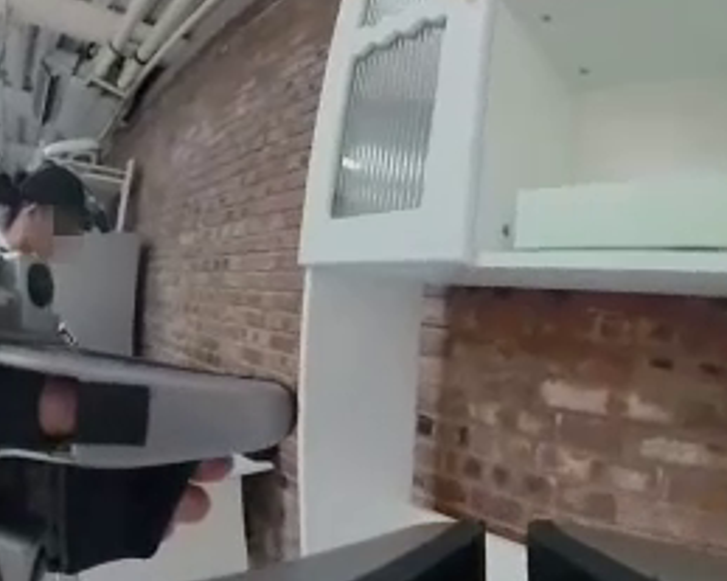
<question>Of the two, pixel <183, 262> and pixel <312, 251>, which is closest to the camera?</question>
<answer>Pixel <312, 251>.</answer>
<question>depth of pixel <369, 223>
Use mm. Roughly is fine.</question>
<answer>Approx. 526 mm.</answer>
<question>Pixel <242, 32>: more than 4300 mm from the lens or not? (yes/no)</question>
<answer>No.</answer>
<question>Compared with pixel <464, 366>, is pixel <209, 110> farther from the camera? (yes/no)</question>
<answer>Yes.</answer>
